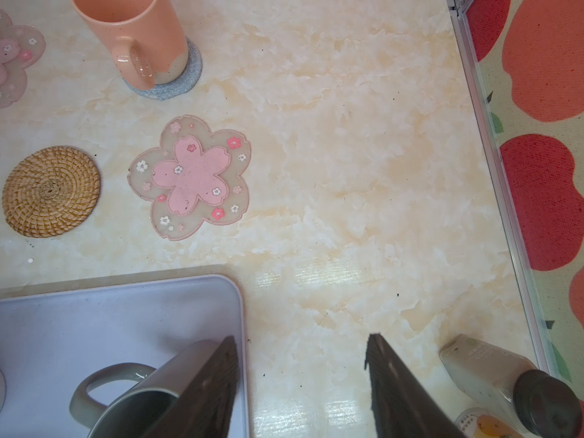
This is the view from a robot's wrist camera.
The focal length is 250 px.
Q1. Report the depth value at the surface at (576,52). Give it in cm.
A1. 27.2 cm

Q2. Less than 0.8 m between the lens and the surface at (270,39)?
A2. yes

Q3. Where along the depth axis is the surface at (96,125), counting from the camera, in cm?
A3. 33.2 cm

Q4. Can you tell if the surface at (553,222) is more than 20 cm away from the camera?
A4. yes

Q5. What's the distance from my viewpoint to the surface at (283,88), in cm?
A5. 34.6 cm

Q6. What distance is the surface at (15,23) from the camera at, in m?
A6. 0.356 m

